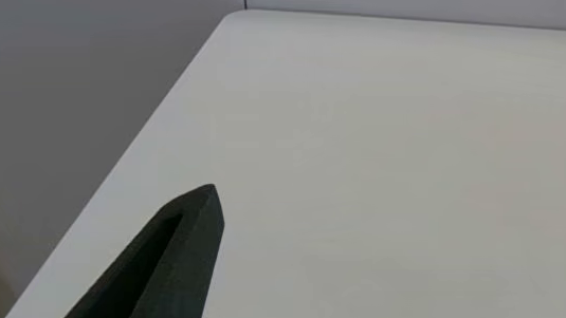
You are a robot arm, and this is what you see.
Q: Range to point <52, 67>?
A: 811 millimeters.
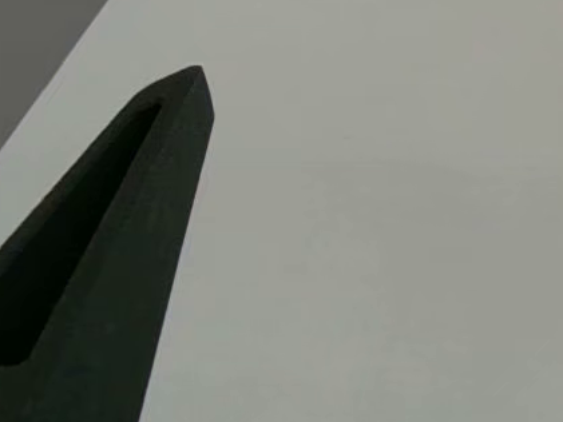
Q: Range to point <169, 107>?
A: 112 millimeters.
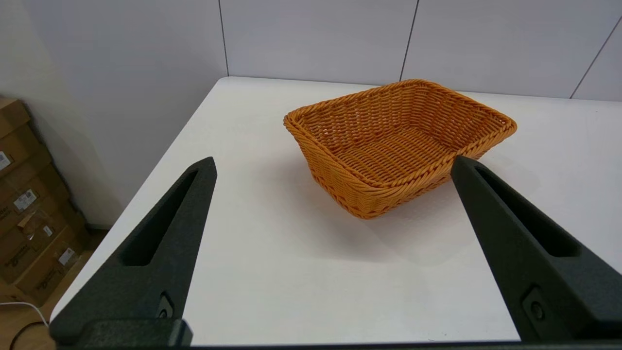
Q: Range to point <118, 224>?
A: 348 millimeters.
